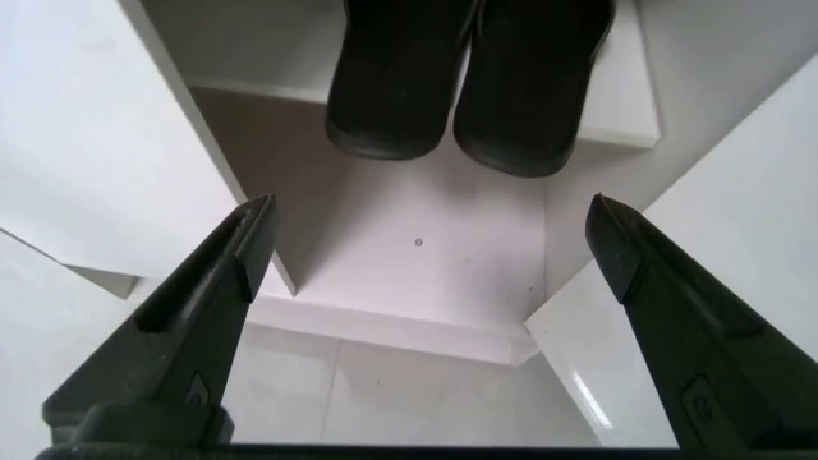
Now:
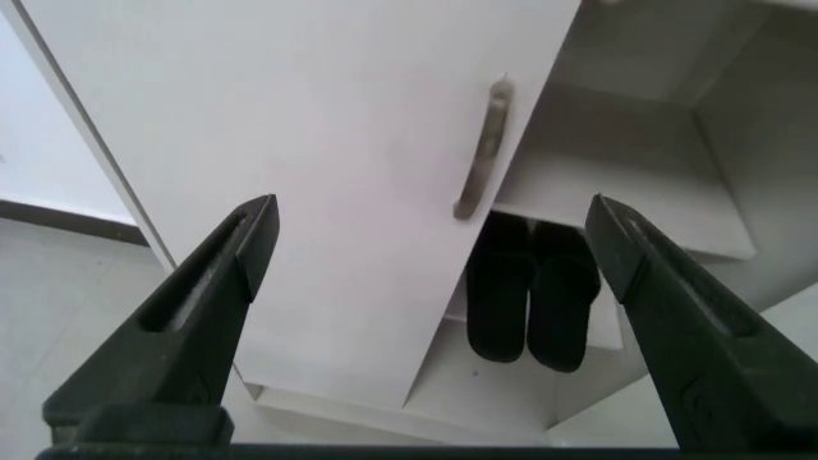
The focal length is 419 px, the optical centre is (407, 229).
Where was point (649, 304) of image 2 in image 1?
on the gripper
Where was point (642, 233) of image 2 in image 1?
on the gripper
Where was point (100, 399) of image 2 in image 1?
on the gripper
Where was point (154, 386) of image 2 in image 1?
on the gripper
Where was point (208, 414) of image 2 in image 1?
on the gripper
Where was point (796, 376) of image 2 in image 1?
on the gripper
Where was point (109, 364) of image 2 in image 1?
on the gripper
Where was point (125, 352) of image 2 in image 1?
on the gripper
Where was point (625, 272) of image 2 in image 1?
on the gripper
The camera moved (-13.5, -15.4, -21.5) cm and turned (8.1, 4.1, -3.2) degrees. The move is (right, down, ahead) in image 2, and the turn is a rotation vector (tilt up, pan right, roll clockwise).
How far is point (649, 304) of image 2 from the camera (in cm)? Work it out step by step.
In image 1: it moves with the camera, so can't triangulate
Estimated depth: about 9.5 cm
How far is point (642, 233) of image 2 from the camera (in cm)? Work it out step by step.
In image 1: it moves with the camera, so can't triangulate
Estimated depth: about 10.2 cm
